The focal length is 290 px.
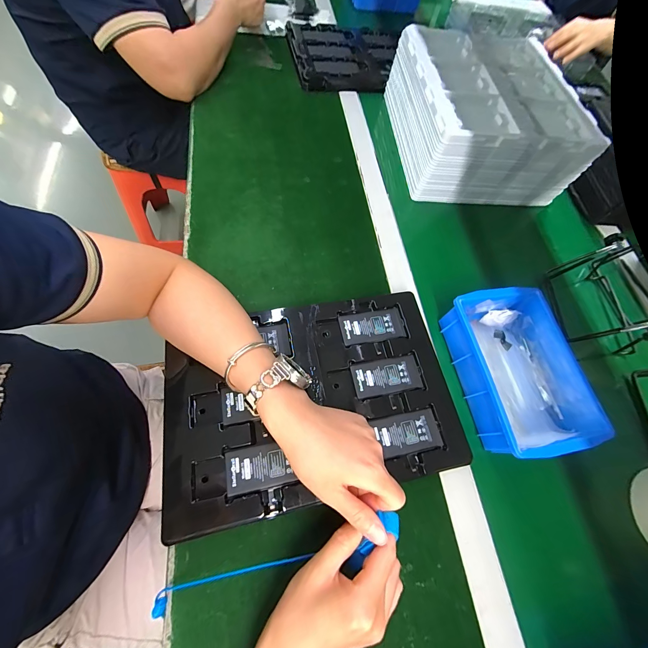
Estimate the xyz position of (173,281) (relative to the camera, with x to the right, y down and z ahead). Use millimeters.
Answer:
(-161, -45, 314)

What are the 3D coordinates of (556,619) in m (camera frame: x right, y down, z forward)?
(0.292, 0.371, 0.368)

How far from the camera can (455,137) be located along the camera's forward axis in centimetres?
43.3

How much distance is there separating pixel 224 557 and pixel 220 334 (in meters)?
0.225

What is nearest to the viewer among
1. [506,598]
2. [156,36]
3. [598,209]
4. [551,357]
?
[506,598]

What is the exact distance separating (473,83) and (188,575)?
0.801m

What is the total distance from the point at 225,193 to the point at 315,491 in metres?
0.458

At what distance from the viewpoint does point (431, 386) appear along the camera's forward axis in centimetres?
36.4

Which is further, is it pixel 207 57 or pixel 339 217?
pixel 207 57

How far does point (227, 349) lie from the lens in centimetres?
29.6

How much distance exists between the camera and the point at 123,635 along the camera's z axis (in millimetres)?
359

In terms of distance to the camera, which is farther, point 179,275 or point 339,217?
point 339,217

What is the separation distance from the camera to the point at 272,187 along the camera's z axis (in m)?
0.507

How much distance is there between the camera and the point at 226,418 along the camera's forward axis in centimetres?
32.6

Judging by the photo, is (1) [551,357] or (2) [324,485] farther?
(1) [551,357]

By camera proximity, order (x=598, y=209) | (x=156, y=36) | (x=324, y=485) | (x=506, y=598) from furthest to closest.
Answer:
(x=598, y=209) > (x=156, y=36) > (x=506, y=598) > (x=324, y=485)

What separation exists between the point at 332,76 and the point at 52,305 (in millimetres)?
705

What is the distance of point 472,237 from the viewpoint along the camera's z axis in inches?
21.85

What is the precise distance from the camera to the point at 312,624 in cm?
22.1

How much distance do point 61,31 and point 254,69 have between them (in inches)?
14.15

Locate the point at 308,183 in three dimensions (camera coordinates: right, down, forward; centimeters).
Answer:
(-2.8, -24.9, 52.1)

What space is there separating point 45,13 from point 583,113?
3.172 ft

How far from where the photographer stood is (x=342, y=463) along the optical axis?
0.252 m
